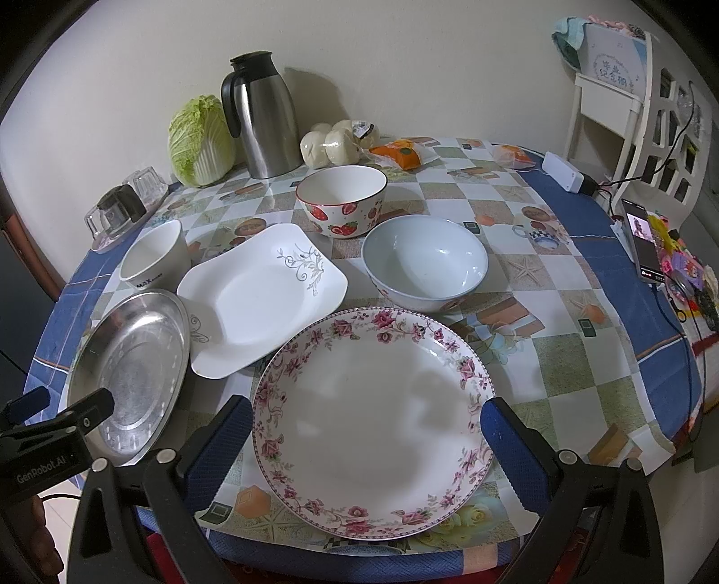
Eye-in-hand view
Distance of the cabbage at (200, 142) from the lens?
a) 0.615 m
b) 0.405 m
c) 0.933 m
b) 0.405 m
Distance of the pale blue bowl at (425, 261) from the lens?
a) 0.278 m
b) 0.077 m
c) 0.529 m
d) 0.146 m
a) 0.278 m
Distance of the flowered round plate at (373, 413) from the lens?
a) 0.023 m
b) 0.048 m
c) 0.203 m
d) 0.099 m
c) 0.203 m
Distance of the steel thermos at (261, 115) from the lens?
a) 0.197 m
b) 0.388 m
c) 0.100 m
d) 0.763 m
b) 0.388 m
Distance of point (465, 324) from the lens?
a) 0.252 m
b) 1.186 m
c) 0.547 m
a) 0.252 m
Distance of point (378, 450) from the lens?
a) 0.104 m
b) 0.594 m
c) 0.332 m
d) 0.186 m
d) 0.186 m
